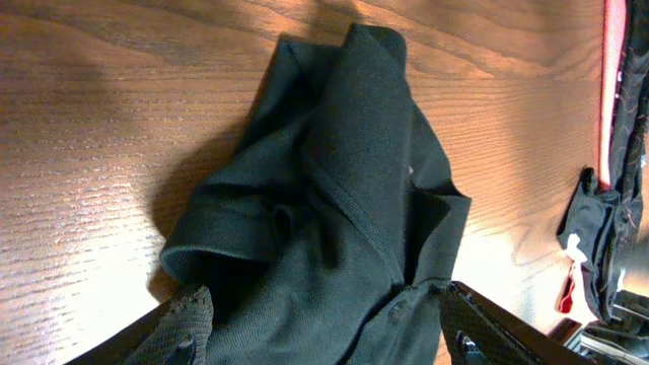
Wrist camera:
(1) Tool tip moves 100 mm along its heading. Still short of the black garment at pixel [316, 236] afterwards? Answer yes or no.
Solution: No.
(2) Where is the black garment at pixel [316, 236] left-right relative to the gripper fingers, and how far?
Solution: Around 4 mm to the left.
